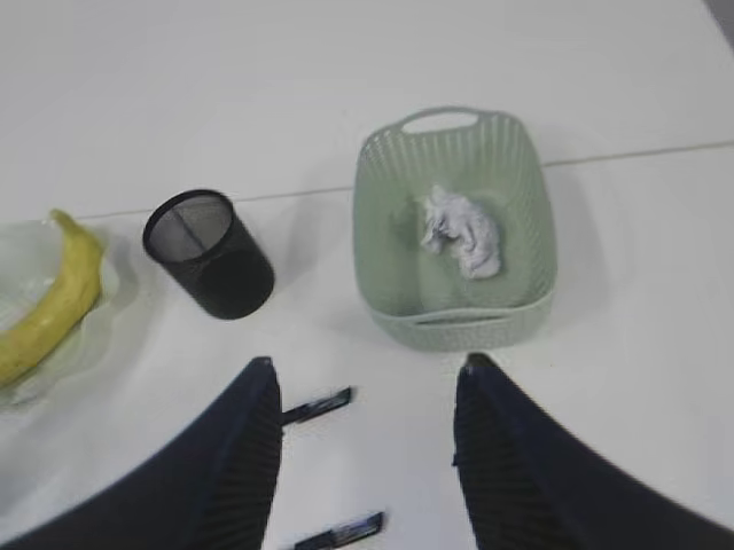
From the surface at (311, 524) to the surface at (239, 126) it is 476 mm.
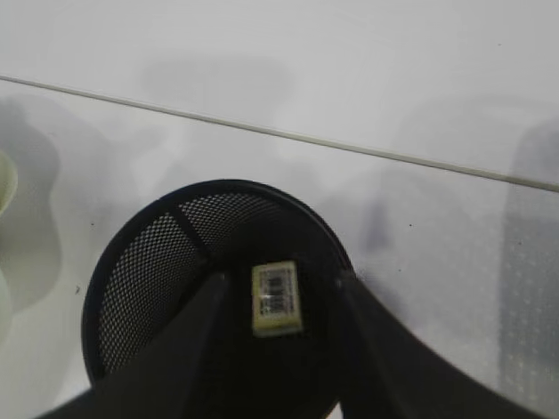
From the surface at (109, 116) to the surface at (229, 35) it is 96 mm.
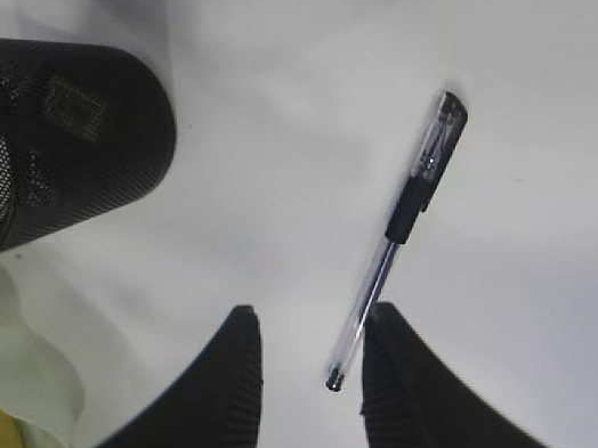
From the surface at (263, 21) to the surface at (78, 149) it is 99 mm.
